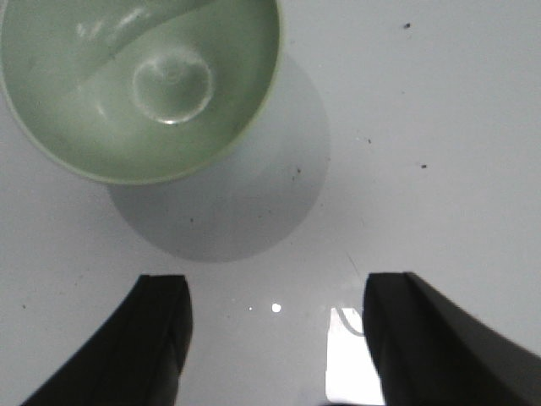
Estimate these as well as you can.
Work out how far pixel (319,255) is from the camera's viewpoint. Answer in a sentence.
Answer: Pixel (319,255) sits about 238 mm away.
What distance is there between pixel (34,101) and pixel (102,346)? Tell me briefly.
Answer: Straight line: 170 mm.
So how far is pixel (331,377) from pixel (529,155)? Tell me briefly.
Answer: Around 167 mm.
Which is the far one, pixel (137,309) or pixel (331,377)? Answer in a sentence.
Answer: The more distant is pixel (331,377).
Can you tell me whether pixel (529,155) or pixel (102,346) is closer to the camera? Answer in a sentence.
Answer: The closer one is pixel (102,346).
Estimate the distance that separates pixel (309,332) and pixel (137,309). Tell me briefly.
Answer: About 159 mm, straight-line.
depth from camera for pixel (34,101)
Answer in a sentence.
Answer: The depth is 211 mm.
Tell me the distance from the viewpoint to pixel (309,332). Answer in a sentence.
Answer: That's 235 mm.
